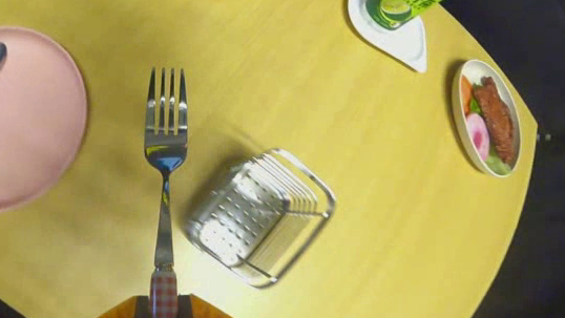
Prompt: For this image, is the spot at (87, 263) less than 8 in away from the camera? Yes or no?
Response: No.

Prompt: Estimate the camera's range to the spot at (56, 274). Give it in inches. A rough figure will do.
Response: 10 in.

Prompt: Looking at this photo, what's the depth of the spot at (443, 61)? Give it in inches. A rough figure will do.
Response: 20 in.

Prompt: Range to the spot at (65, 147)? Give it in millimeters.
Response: 270 mm.

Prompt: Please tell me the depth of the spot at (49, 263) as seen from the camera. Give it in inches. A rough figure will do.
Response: 10 in.

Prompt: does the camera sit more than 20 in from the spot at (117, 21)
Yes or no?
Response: No.

